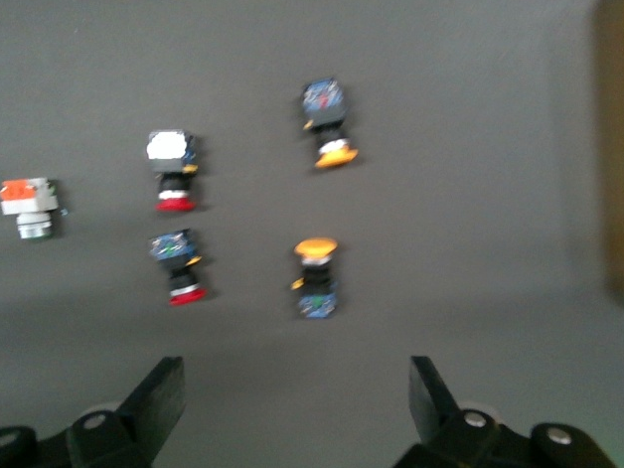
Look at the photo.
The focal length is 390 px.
From the camera's point of view, is the point at column 18, row 49 or the point at column 228, row 433 farther away? Format: JSON

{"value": "point at column 228, row 433"}

Along the viewing direction, how far away is the point at column 556, row 364 (cm)? Format: JSON

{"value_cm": 42.2}

what depth is the point at column 535, row 299 at
(Unit: cm) Format: JSON

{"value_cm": 41.0}

